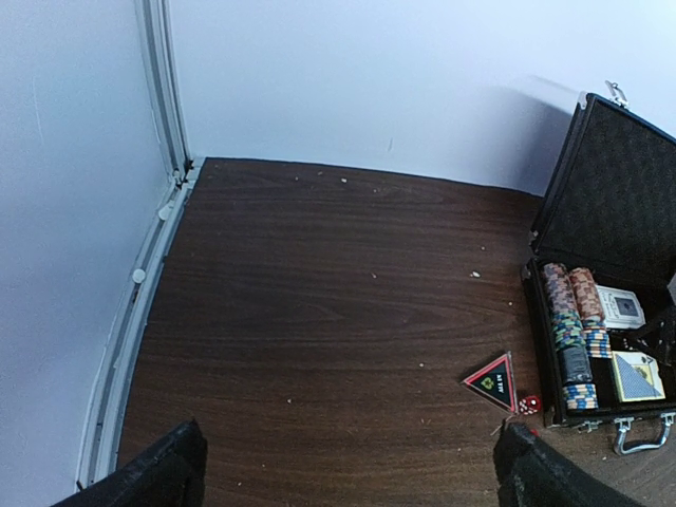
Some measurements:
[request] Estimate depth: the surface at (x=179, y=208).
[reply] 17.0 in
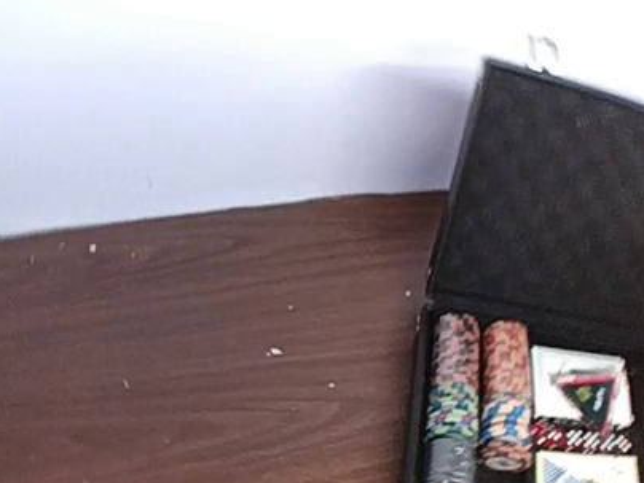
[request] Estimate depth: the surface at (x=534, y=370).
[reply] 16.5 in
